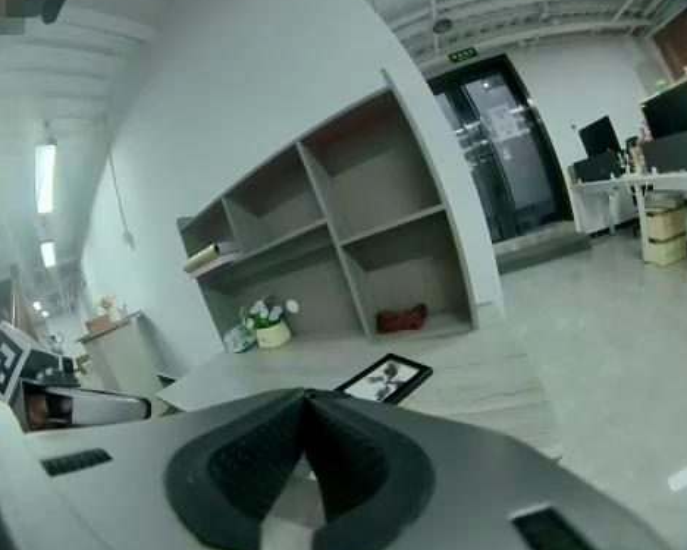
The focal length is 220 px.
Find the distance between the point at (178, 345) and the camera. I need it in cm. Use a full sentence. Looking through the camera, the point at (178, 345) is about 124.7 cm away.
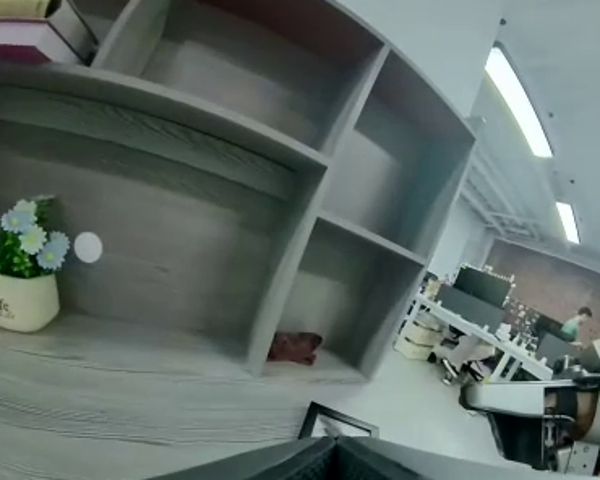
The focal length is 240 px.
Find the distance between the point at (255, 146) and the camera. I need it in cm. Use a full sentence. Looking through the camera, the point at (255, 146) is about 37.6 cm away.
